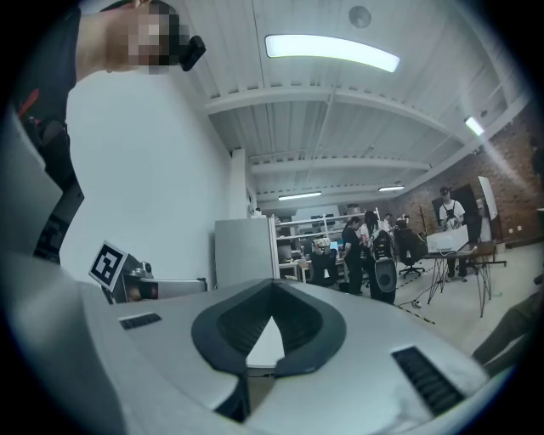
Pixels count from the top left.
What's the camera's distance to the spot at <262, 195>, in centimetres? approx. 425.6cm
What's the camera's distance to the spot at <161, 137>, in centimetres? approx. 65.8cm
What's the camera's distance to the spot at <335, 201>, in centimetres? approx. 430.3cm
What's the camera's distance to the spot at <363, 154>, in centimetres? approx. 240.4cm
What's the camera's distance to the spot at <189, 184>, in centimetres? approx. 98.2cm
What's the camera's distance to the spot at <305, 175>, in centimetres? approx. 330.3cm
